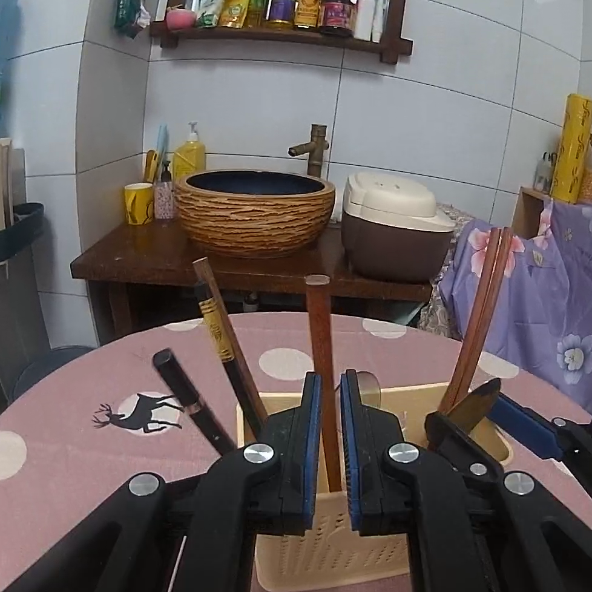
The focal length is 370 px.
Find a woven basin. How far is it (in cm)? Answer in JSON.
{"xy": [253, 212], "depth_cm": 70.2}
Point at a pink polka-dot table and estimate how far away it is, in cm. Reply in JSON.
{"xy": [44, 463], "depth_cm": 25.2}
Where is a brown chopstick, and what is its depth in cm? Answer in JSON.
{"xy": [319, 329], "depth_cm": 11.8}
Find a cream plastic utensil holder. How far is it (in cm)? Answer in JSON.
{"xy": [331, 557], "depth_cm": 18.4}
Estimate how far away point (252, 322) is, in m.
0.552
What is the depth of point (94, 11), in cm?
50.9
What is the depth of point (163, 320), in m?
0.865
